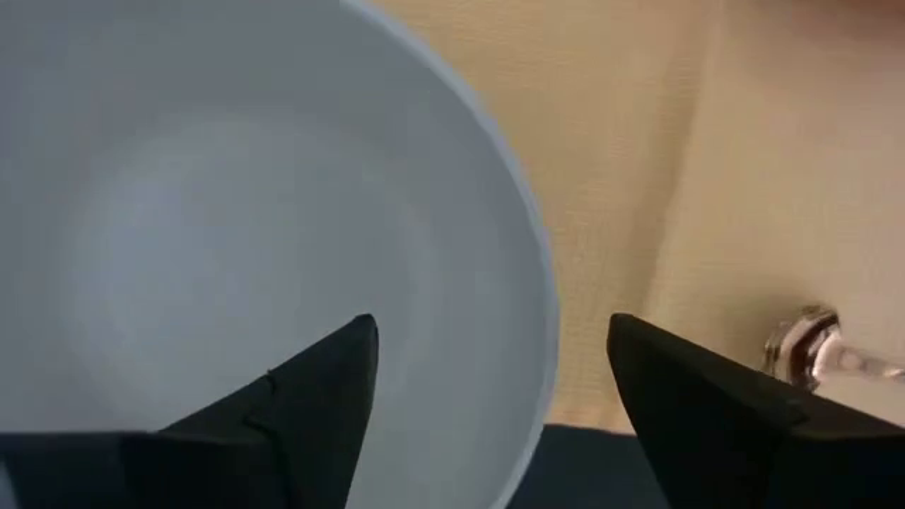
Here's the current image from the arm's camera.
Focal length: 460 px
Input: Give the two-axis move, ignoring depth, that centers the gripper on the white bowl located at (255, 242). No need to be exact.
Output: 81 millimetres to the left and 6 millimetres up.
Input: how far in front of the tool tip is the white bowl located at (255, 242), along the approach
No need to be exact.
Output: Something like 57 millimetres.
